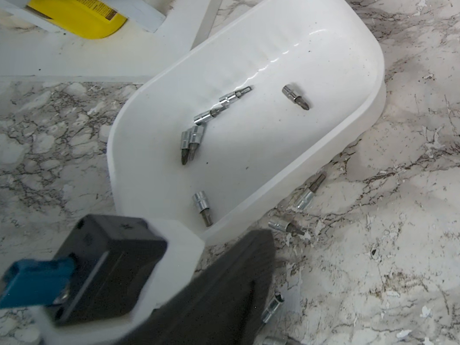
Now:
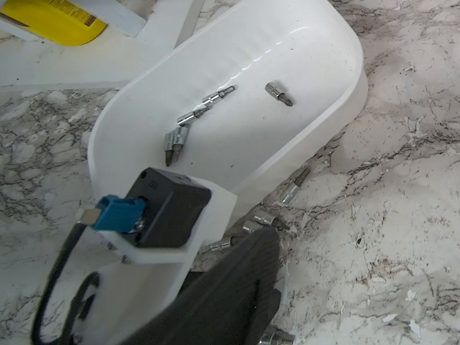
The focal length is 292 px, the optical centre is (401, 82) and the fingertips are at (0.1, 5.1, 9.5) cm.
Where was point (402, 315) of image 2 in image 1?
[417, 331]
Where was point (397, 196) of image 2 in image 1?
[413, 208]
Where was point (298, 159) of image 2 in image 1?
[314, 166]
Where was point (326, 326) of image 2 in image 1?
[338, 338]
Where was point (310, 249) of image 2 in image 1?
[323, 257]
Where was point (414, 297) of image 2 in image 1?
[429, 313]
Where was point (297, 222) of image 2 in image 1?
[311, 229]
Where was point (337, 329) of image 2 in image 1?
[350, 341]
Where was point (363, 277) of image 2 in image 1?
[377, 290]
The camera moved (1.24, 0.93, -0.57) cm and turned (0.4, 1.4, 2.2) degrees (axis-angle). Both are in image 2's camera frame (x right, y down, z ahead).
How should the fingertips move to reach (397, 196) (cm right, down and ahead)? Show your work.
Match in image 1: (413, 208)
Lens distortion: small
Corrected for the turn = (413, 208) rotated by (-0.4, -1.4, -2.2) degrees = (411, 210)
Parallax in x = 411 - 397 = 14 px
Pixels from centre = 411 - 401 = 10 px
Depth = (focal length * move right - pixels from centre * move ahead) / parallax = (292 * 1.24 - 10 * (-0.57)) / 14 = (362.08 - (-5.7)) / 14 = 367.78 / 14 = 26.3 cm
Right of the camera ≈ -0.3 cm
Down from the camera ≈ 9.6 cm
Offset = (right, down, depth) - fingertips = (-0.3, 9.6, 26.3) - (0.1, 5.1, 9.5) = (-0.4, 4.5, 16.8) cm
Is that point where the fingertips would close? no
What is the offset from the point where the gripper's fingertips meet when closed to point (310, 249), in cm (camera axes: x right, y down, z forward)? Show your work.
Match in image 1: (323, 257)
Lens distortion: small
Corrected for the turn = (323, 257) rotated by (-0.4, -1.4, -2.2) degrees = (322, 264)
Parallax in y = 264 - 249 = 15 px
Pixels from centre = 264 - 82 = 182 px
Depth = (focal length * move down - pixels from centre * move ahead) / parallax = (292 * 0.93 - 182 * (-0.57)) / 15 = (271.56 - (-103.74)) / 15 = 375.3 / 15 = 25.0 cm
Right of the camera ≈ -7.8 cm
Down from the camera ≈ 13.3 cm
Offset = (right, down, depth) - fingertips = (-7.8, 13.3, 25.0) - (0.1, 5.1, 9.5) = (-7.9, 8.2, 15.5) cm
Is that point where the fingertips would close? no
